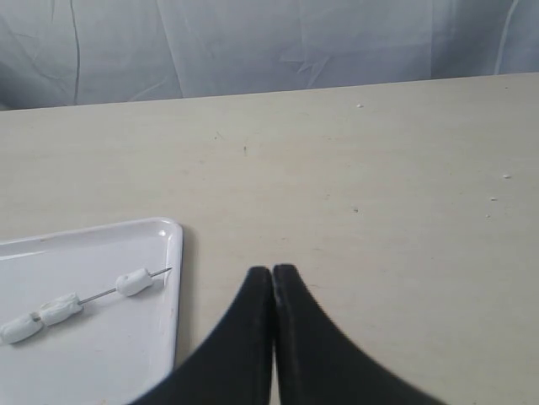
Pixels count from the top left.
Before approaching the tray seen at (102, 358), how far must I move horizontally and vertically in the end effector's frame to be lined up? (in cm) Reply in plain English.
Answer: To line the gripper up with the tray seen at (102, 358) in its own frame, it should move 12.2 cm left and 15.3 cm down.
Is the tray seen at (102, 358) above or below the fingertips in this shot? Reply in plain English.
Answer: The tray seen at (102, 358) appears below the fingertips in the shot.
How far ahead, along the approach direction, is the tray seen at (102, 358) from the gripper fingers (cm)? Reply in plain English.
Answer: Counting only the direction the gripper points, the tray seen at (102, 358) is ahead of the jaw tips by 14.5 cm.
